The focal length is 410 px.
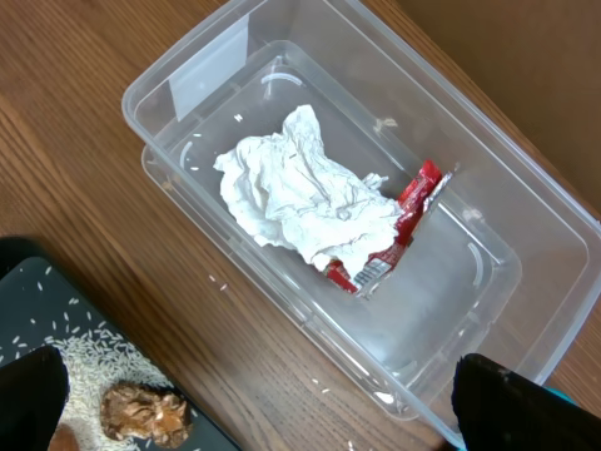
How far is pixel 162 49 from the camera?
1.219 ft

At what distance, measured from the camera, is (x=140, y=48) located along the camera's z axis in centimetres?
36.7

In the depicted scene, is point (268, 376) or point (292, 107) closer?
point (268, 376)

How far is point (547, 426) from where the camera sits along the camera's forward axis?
0.07 meters

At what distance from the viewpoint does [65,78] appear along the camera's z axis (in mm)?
346

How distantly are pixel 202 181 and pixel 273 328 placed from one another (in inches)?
5.50

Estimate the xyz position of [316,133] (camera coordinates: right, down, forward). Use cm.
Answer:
(1.3, -7.9, 35.3)

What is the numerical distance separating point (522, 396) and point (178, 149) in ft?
1.05

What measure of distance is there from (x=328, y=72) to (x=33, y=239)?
29.5 cm

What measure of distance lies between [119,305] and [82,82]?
202mm

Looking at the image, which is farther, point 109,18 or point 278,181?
point 109,18

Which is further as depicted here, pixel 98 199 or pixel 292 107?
pixel 292 107

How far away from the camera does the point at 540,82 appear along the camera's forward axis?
402mm

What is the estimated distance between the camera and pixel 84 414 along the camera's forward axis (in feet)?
0.96

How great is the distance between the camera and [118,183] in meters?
0.34

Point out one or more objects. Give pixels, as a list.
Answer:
- clear tub (173, 87)

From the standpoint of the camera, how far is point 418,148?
0.37 metres

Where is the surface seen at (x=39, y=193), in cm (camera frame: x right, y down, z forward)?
(-21.8, -2.7, 32.0)
